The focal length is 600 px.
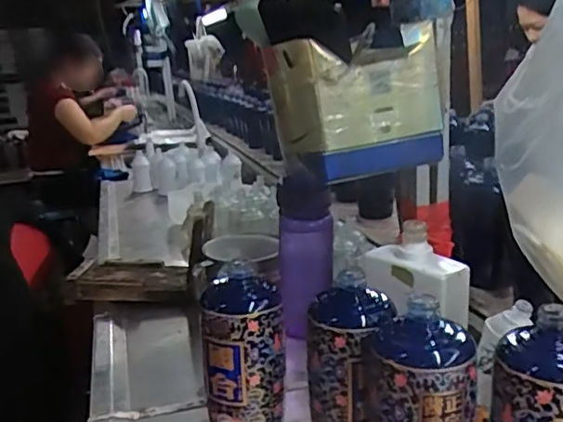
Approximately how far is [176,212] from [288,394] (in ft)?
2.760

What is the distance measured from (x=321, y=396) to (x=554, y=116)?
307 mm

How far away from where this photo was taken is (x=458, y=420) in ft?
1.494

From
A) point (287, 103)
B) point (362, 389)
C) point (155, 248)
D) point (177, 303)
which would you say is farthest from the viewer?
point (155, 248)

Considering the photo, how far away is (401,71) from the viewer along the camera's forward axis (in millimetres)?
584

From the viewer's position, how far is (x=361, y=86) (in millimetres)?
572

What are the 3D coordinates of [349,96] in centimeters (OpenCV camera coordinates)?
(6.5, -11.0, 56.9)

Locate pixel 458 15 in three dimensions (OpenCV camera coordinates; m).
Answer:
(0.580, -0.641, 1.953)

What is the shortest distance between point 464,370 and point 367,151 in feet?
0.771

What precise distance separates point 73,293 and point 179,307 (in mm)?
189

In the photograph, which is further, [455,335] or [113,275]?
[113,275]

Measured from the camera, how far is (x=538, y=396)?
422 millimetres

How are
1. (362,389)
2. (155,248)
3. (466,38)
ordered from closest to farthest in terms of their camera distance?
(362,389), (155,248), (466,38)

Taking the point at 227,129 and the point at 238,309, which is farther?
the point at 227,129

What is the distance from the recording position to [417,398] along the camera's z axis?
44.9 centimetres

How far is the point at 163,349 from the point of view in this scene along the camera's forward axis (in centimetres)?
86.1

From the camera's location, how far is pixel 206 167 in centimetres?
171.1

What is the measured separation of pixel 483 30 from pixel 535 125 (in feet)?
5.811

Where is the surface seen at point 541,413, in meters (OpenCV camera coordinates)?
(0.185, 0.144, 0.425)

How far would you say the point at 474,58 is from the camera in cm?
202.1

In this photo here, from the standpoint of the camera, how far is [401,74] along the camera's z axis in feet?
1.921

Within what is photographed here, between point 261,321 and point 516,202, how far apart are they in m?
0.248

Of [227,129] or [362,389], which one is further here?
[227,129]
